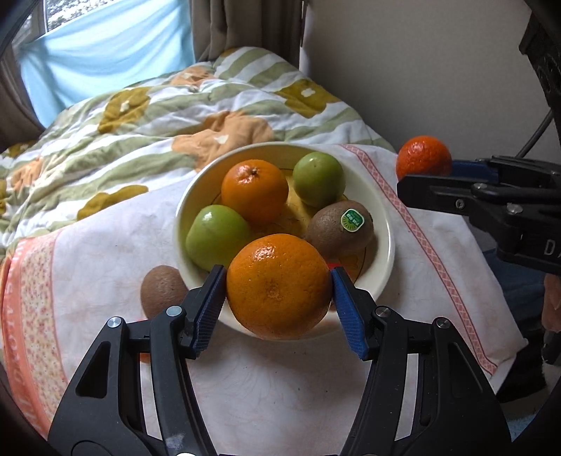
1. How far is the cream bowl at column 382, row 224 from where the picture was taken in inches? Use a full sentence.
The cream bowl at column 382, row 224 has a depth from the camera of 7.5 inches.
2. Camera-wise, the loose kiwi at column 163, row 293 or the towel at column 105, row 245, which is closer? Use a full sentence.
Looking at the loose kiwi at column 163, row 293 and the towel at column 105, row 245, what sits nearer the lens is the loose kiwi.
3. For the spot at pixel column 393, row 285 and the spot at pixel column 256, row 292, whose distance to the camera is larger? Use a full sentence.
Of the spot at pixel column 393, row 285 and the spot at pixel column 256, row 292, the camera is farther from the spot at pixel column 393, row 285.
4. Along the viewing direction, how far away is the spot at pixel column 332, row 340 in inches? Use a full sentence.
The camera depth at the spot at pixel column 332, row 340 is 6.2 inches.
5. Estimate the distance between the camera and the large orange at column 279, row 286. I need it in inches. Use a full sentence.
Seen from the camera, the large orange at column 279, row 286 lies at a depth of 3.7 inches.
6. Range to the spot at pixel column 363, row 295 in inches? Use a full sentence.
Measured from the camera, the spot at pixel column 363, row 295 is 3.4 inches away.
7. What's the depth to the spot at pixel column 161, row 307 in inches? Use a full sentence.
The spot at pixel column 161, row 307 appears at a camera distance of 5.1 inches.
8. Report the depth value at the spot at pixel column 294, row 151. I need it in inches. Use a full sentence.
The camera depth at the spot at pixel column 294, row 151 is 9.3 inches.
